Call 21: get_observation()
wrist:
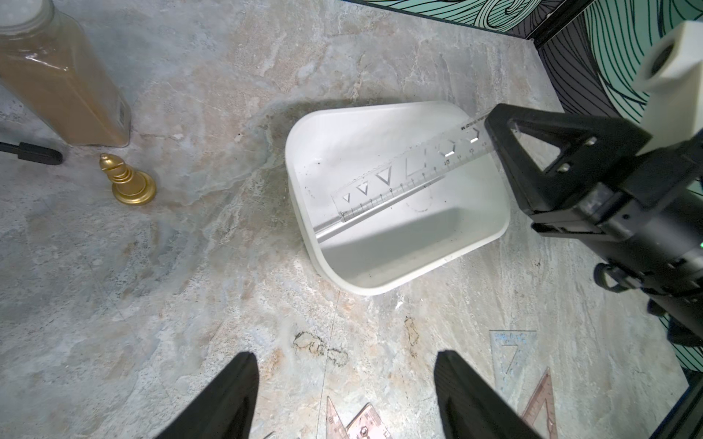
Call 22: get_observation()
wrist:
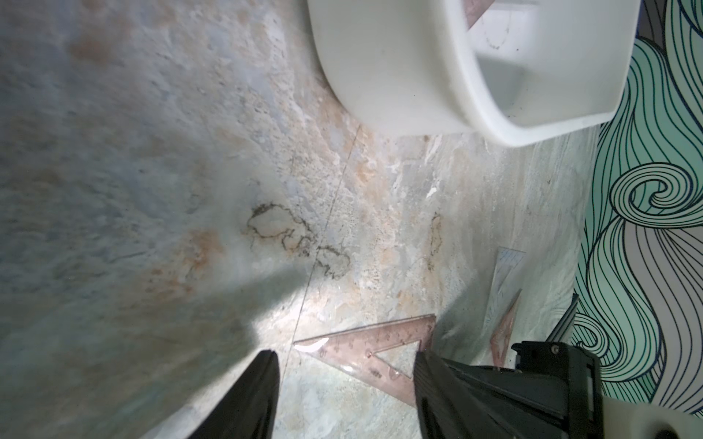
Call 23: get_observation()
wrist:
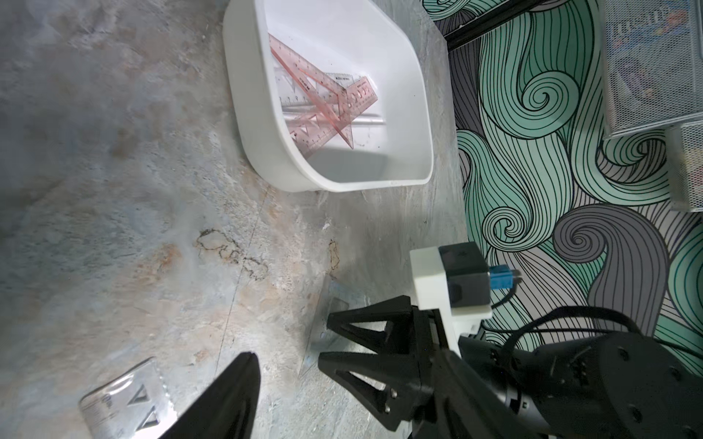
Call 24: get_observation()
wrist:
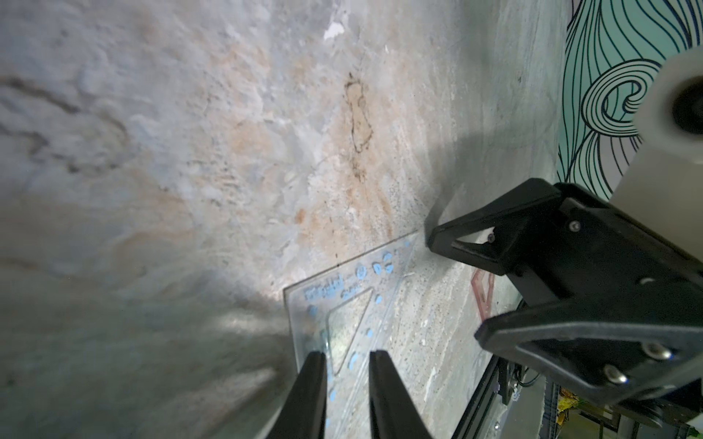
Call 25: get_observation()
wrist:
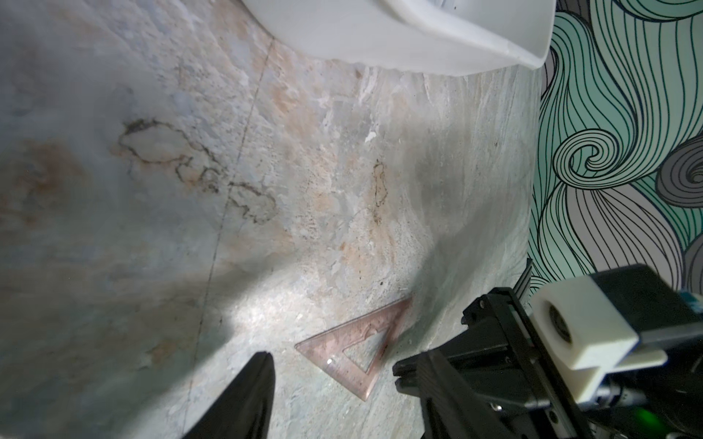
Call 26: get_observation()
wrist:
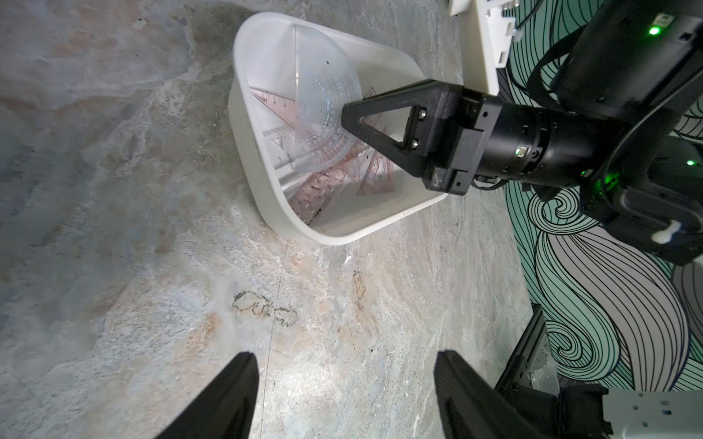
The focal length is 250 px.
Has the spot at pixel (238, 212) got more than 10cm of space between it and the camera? yes
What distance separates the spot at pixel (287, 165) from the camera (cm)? 23.4
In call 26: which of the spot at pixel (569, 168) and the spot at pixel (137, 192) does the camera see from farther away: spot at pixel (569, 168)
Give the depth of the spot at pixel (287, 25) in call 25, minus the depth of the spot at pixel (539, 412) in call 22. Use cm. -7.4
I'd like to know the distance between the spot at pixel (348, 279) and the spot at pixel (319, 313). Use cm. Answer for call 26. 4.6
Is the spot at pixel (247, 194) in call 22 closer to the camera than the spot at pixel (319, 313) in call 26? yes
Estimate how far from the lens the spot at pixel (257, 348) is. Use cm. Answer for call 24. 8.3
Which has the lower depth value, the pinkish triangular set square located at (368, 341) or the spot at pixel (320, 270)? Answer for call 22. spot at pixel (320, 270)
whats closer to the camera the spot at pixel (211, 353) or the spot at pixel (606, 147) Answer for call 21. spot at pixel (606, 147)
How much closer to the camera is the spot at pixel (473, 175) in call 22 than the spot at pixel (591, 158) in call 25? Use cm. 31.2
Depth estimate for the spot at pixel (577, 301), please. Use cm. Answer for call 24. 10.9
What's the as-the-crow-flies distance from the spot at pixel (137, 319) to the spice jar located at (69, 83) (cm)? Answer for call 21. 15.8
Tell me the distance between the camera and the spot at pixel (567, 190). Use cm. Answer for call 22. 37.9
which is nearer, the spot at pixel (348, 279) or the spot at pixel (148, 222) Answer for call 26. spot at pixel (148, 222)
